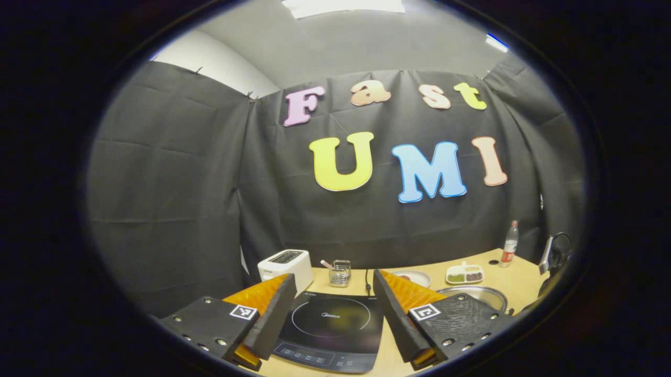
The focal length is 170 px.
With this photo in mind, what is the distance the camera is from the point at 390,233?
2.565 ft

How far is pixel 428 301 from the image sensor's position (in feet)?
0.253

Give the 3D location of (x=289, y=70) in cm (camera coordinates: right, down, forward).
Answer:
(-66.7, -200.5, 172.4)

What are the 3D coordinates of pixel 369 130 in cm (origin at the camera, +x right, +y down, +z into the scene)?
(18.5, -39.4, 85.7)

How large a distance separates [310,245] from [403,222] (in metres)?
0.518

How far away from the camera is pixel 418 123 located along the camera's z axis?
30.80 inches

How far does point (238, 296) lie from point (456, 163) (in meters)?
0.984

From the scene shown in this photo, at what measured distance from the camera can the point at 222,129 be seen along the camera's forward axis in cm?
90.6

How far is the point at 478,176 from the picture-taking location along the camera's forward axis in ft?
2.171

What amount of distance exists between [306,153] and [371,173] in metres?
0.392

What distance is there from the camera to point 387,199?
0.798 metres

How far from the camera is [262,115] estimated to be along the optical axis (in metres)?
1.092

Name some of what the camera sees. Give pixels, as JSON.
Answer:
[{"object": "cooktop", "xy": [330, 327]}]

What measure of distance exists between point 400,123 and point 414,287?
0.930 meters

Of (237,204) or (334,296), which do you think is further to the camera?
(237,204)

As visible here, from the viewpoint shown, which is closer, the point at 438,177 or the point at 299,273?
the point at 299,273

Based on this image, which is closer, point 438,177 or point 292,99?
point 438,177

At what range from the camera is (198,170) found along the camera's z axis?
737 mm
